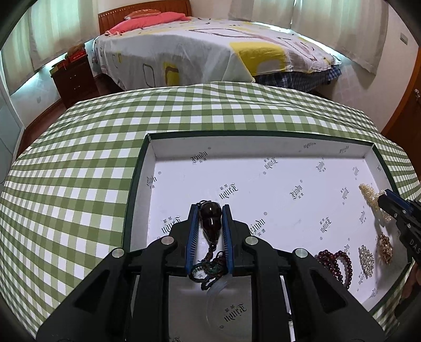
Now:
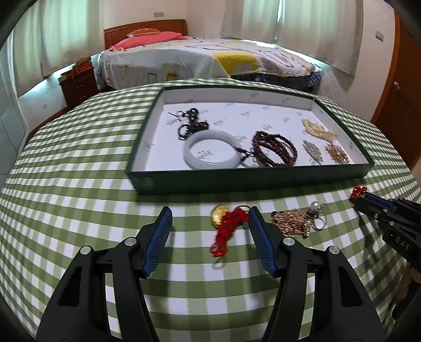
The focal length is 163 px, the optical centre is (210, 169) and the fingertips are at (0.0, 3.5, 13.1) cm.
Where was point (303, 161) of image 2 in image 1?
[354, 285]
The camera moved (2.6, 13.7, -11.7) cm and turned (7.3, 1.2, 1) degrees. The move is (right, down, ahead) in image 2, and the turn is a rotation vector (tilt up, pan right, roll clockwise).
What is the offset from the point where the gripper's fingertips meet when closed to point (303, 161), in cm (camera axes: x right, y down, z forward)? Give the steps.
In image 1: (354, 285)
Lens distortion: too large to triangulate
Estimated depth: about 19.2 cm
Right of the camera: about 12.4 cm
Down from the camera: about -1.1 cm
Offset = (right, down, depth) - fingertips = (12.4, -1.1, 19.2) - (0.0, 3.5, 13.1) = (12.4, -4.6, 6.1) cm
Is that point where the fingertips would close? no
